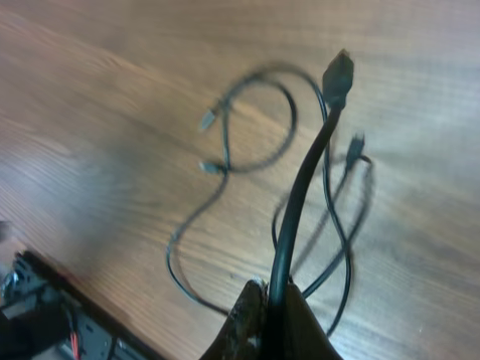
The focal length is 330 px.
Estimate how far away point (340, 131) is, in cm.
34.0
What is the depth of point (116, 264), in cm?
48.2
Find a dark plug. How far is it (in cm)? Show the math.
Location: (339, 73)
Opposite edges: (322, 77), (352, 80)
Apparent size = √((352 - 322)² + (80 - 77)²) = 30 px
Physical size ≈ 3.1 cm
Distance from the camera = focal length × physical size / apparent size = 330 × 3.1 / 30 = 34.1 cm
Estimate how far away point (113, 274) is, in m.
0.486
